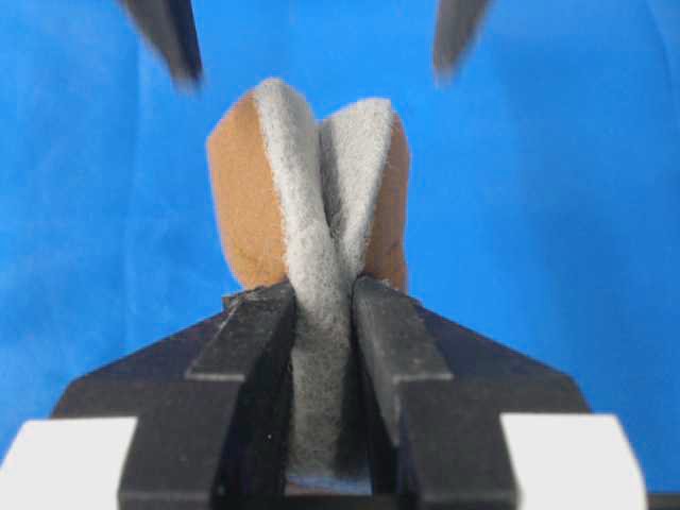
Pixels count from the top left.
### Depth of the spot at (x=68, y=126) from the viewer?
approx. 38.1 cm

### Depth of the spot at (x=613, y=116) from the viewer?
approx. 37.7 cm

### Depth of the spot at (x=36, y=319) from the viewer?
approx. 33.1 cm

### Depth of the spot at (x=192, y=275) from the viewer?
approx. 34.0 cm

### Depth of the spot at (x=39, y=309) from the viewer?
approx. 33.4 cm

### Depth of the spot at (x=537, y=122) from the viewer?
approx. 37.6 cm

